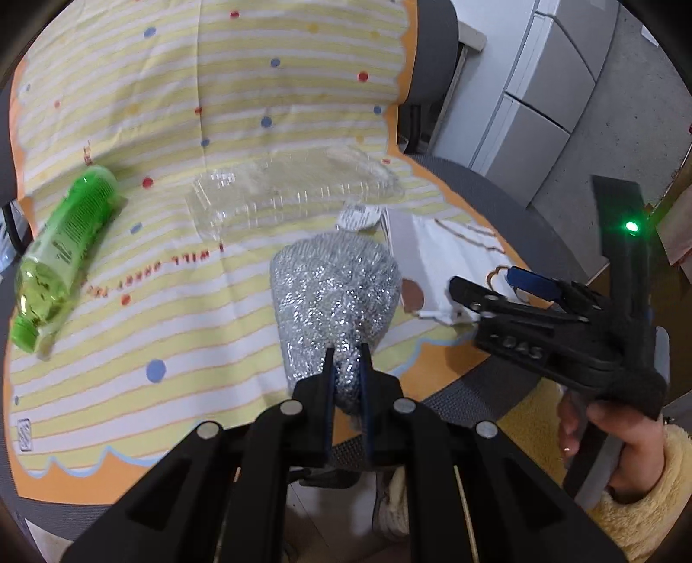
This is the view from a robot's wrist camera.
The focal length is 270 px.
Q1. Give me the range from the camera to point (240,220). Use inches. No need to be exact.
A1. ~8 inches

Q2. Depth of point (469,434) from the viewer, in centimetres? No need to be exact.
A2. ~7 centimetres

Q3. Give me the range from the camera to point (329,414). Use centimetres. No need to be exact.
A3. ~8 centimetres

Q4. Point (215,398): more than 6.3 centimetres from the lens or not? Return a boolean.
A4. true

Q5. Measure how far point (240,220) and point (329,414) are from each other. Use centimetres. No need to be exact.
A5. ~19 centimetres

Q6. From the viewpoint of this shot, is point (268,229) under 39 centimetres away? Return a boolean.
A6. true

